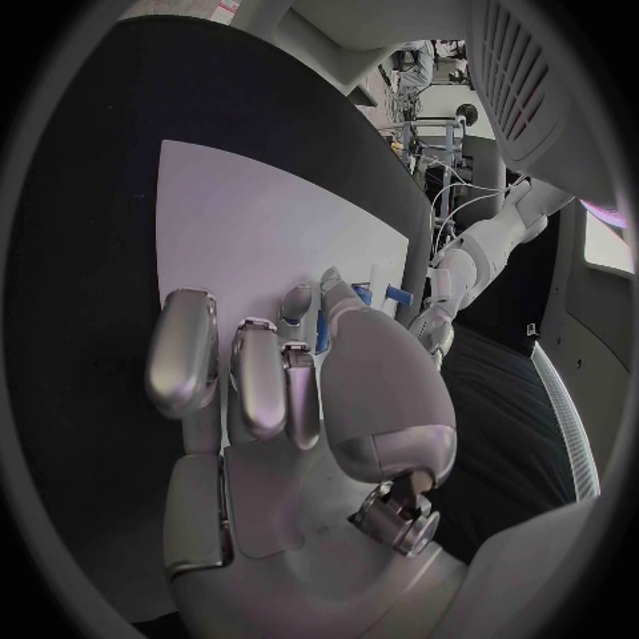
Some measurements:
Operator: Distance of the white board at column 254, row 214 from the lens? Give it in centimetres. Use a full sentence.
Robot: The white board at column 254, row 214 lies at roughly 11.3 cm from the camera.
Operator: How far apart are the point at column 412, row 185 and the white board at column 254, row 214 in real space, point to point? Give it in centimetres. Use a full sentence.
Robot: The straight-line distance between the point at column 412, row 185 and the white board at column 254, row 214 is 36.9 cm.
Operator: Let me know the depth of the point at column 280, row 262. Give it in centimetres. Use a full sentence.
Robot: From where the picture was taken, the point at column 280, row 262 is about 13.8 cm away.
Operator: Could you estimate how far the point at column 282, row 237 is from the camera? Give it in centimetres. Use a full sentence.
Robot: The camera is separated from the point at column 282, row 237 by 13.3 cm.
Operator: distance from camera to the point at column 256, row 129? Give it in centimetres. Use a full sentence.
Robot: The depth at the point at column 256, row 129 is 9.4 cm.
